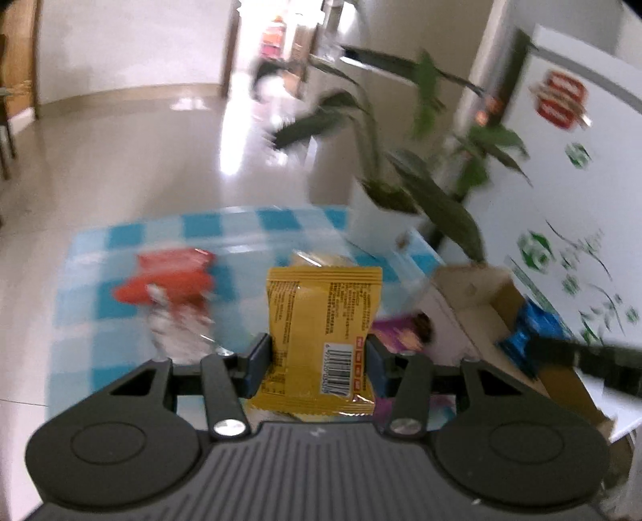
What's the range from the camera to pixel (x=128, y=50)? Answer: 144.9 centimetres.
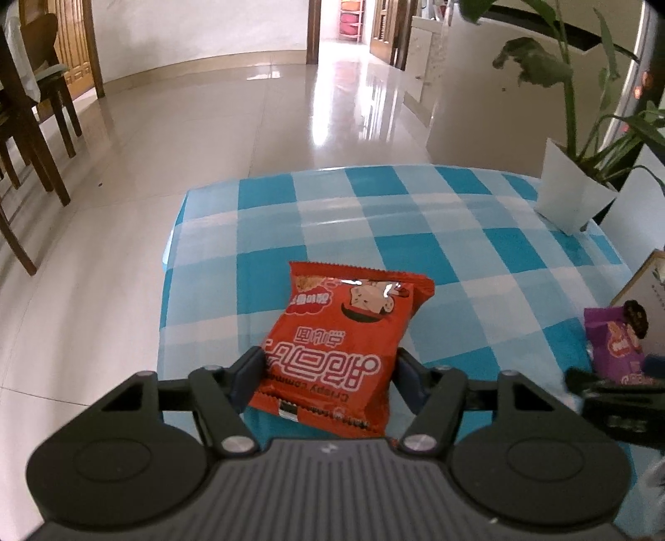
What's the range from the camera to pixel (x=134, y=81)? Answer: 166.4 centimetres.
